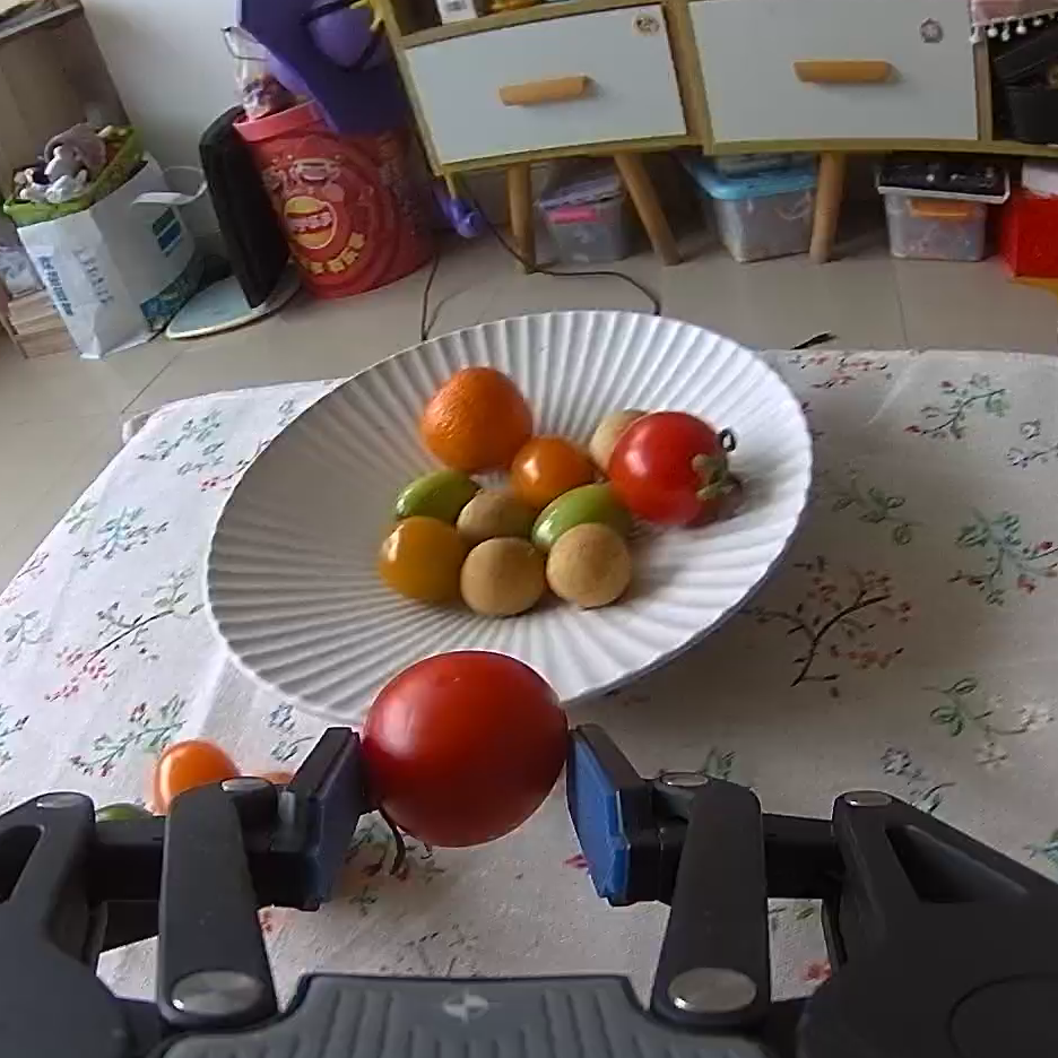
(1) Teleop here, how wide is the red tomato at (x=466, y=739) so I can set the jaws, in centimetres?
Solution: 3.3 cm
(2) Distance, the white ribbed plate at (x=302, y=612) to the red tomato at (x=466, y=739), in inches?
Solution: 5.8 in
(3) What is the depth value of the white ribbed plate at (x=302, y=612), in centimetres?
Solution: 27.3 cm
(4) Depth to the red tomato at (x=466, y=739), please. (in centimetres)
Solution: 13.5 cm
